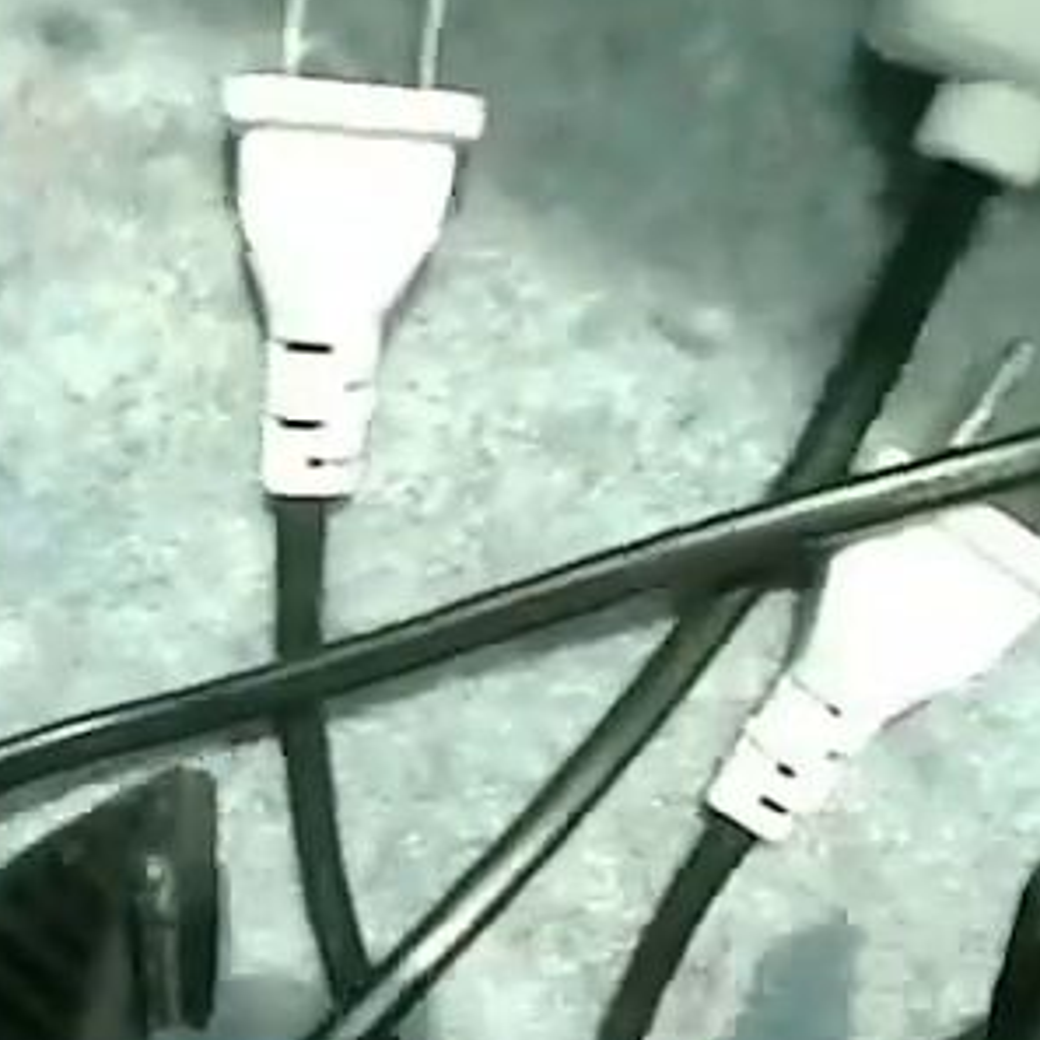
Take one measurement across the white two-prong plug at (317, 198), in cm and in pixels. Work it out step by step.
Actual span ≈ 2.0 cm
Opposite edges: (236, 170), (434, 240)
Span in pixels = √((434 - 236)² + (240 - 170)²) = 210 px
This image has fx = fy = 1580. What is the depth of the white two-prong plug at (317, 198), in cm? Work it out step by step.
Distance from the camera = focal length · actual span / span in pixels = 1580 · 2.0 / 210 = 15.0 cm
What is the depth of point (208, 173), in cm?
15.4
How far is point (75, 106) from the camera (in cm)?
15.3
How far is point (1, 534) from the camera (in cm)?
15.7
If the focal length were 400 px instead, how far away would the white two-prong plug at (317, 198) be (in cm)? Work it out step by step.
Distance from the camera = focal length · actual span / span in pixels = 400 · 2.0 / 210 = 3.8 cm
